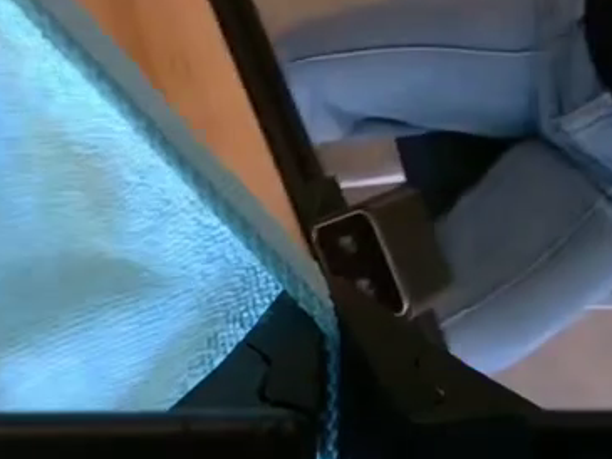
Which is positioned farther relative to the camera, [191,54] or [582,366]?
[582,366]

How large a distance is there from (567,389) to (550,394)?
48 millimetres

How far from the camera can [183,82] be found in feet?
0.75

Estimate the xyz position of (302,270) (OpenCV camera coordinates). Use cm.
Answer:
(-0.1, 0.7, 9.3)

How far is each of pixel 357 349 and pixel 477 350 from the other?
530mm

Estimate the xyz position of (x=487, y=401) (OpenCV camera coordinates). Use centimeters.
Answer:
(2.0, 1.9, 6.1)

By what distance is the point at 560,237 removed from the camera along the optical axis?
0.57 metres

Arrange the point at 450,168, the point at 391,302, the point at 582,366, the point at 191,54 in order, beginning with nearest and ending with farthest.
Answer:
1. the point at 391,302
2. the point at 191,54
3. the point at 450,168
4. the point at 582,366

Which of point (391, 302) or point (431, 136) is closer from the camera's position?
point (391, 302)

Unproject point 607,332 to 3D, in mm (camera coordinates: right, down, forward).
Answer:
(696, 237, 1296)

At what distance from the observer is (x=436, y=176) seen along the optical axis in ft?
2.16

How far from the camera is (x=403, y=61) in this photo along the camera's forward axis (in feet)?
1.97

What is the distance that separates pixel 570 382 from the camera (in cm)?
123.0

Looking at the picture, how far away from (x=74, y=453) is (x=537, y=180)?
61.5 centimetres

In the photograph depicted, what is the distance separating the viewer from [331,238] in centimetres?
21.7

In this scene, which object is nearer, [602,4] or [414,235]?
[414,235]

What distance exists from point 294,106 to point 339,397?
18.2cm

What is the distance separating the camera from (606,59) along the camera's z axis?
1.750 feet

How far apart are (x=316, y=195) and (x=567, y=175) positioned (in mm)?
432

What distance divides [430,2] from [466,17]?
48mm

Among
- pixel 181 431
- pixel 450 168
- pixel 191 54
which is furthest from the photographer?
pixel 450 168

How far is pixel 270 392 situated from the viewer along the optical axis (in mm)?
62

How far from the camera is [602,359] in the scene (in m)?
1.28
